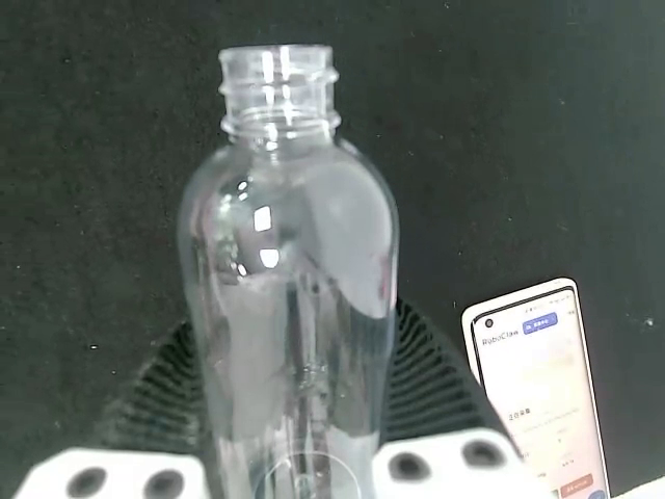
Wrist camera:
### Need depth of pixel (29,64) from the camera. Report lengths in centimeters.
19.9 cm.

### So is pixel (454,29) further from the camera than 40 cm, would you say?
Nope.

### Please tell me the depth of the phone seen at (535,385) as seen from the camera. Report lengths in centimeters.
26.8 cm.

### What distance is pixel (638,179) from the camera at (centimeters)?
27.8 cm.

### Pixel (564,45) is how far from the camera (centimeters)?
26.0 cm.

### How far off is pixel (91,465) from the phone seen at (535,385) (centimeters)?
24.6 cm.

